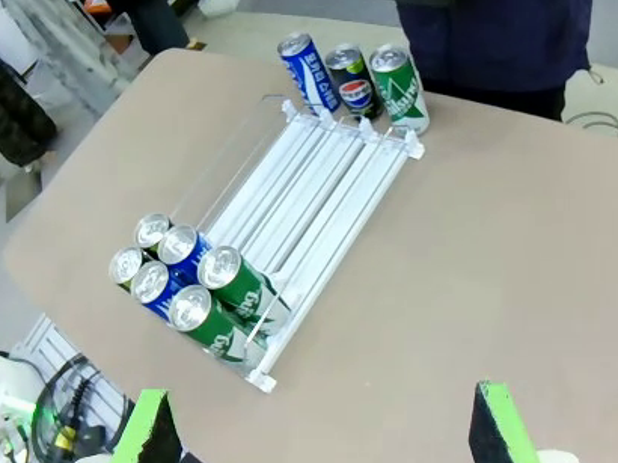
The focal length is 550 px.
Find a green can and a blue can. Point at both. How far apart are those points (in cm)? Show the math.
Green can: at (235, 282), depth ≈ 55.7 cm
Blue can: at (181, 248), depth ≈ 59.7 cm
Gap in the image plane ≈ 7.7 cm
Depth gap = 59.7 - 55.7 = 4.0 cm
Distance = √(gap in the image plane² + depth gap²) = √(7.7² + 4.0²) = 8.7 cm
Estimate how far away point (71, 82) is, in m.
2.330
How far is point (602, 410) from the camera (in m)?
0.483
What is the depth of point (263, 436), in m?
0.597
